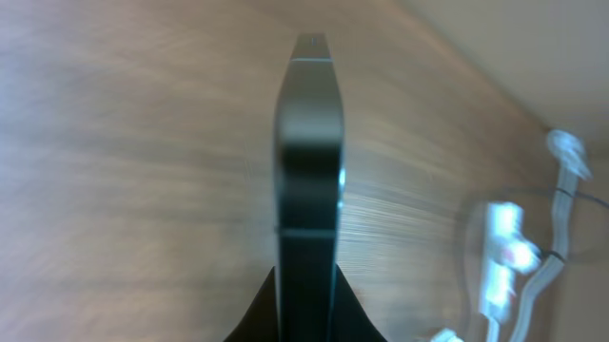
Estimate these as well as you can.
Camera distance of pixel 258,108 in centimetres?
Estimated at 26.9 centimetres.
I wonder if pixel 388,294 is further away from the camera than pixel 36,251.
yes
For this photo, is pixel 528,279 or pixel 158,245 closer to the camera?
pixel 158,245
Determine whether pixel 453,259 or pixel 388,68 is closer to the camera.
pixel 388,68
